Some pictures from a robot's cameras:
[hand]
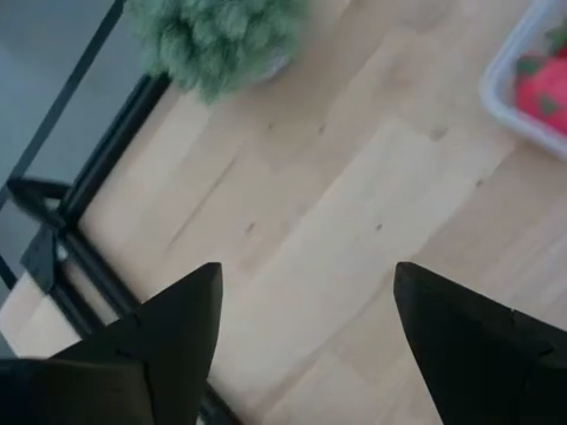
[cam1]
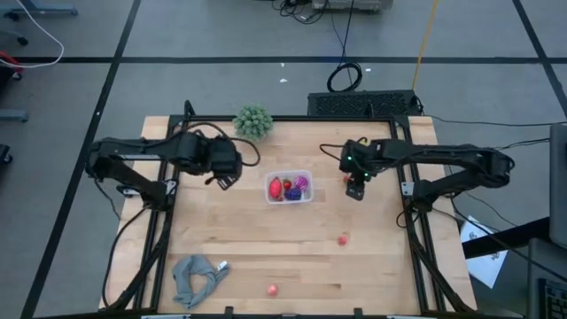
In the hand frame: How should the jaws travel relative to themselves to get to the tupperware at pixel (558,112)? 17.1 centimeters right, 3.4 centimeters up and 15.7 centimeters forward.
